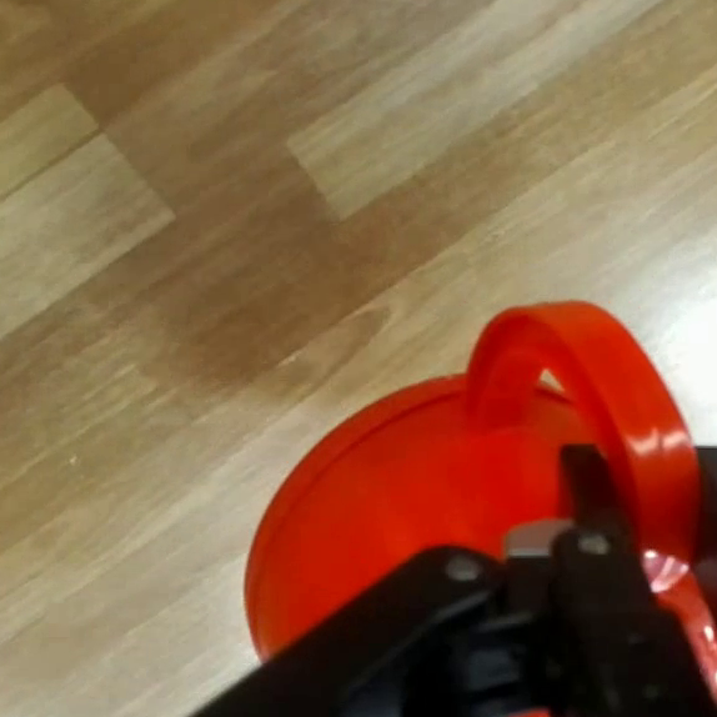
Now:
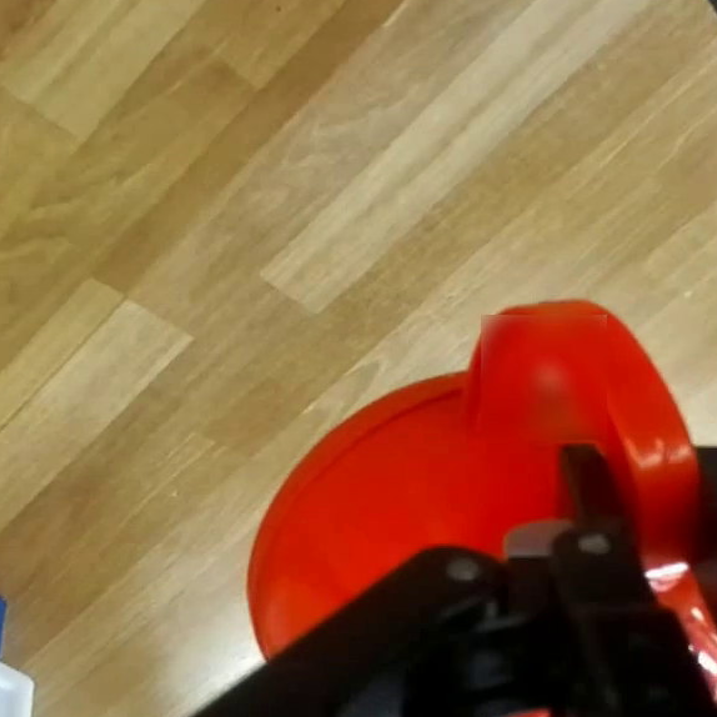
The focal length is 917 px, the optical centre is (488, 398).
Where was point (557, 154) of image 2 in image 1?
[658, 73]
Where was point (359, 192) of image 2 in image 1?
[439, 58]
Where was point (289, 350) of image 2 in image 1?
[290, 265]
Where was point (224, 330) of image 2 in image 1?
[217, 215]
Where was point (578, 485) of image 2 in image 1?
on the gripper
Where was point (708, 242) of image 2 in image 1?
out of view
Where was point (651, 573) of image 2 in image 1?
moved
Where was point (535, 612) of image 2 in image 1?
on the gripper
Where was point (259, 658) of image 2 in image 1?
out of view
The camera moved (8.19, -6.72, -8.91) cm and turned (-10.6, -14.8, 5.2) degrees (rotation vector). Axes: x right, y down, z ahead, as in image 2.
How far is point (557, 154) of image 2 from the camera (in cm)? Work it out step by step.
Match in image 1: (658, 73)
Lens distortion: small
With the camera's turn undone = (658, 73) rotated by (10.6, 14.8, -5.2) degrees = (906, -204)
Shift in y = -204 - 154 = -358 px
Pixels from centre = -204 - 398 = -602 px
Depth = (focal length * move down - pixels from centre * move ahead) / shift = (917 * (-6.72) - (-602) * (-8.91)) / (-358) = (-6162.24 - 5363.82) / (-358) = -11526.06 / (-358) = 32.2 cm
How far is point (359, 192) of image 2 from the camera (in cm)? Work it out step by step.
Match in image 1: (439, 58)
Lens distortion: small
With the camera's turn undone = (439, 58) rotated by (10.6, 14.8, -5.2) degrees = (643, -165)
Shift in y = -165 - 192 = -357 px
Pixels from centre = -165 - 398 = -563 px
Depth = (focal length * move down - pixels from centre * move ahead) / shift = (917 * (-6.72) - (-563) * (-8.91)) / (-357) = (-6162.24 - 5016.33) / (-357) = -11178.57 / (-357) = 31.3 cm
